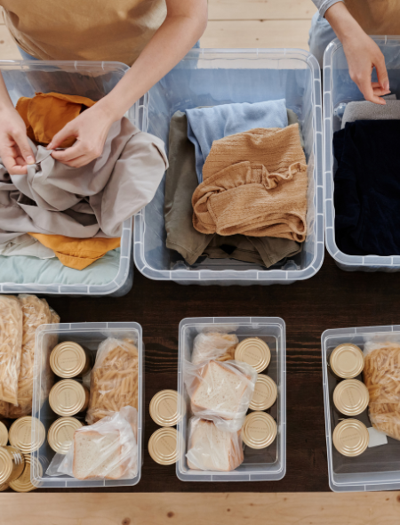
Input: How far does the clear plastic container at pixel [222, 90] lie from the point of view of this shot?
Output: It's about 1.4 m away.
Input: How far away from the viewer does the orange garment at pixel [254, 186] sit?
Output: Depth: 1.3 m.
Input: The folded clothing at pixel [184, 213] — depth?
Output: I'd say 1.3 m.
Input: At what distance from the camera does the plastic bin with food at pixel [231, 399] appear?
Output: The depth is 1.2 m.
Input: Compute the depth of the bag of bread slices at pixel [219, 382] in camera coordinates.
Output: Around 1.2 m.
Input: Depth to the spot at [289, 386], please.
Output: The depth is 1.3 m.
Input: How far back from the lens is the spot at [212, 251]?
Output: Maybe 1.3 m.
